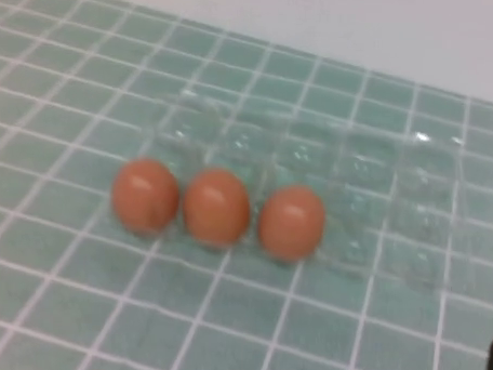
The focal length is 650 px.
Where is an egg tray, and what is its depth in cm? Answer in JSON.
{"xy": [389, 189], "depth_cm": 49.5}
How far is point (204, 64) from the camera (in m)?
0.583
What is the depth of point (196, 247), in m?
0.430
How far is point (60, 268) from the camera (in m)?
0.405
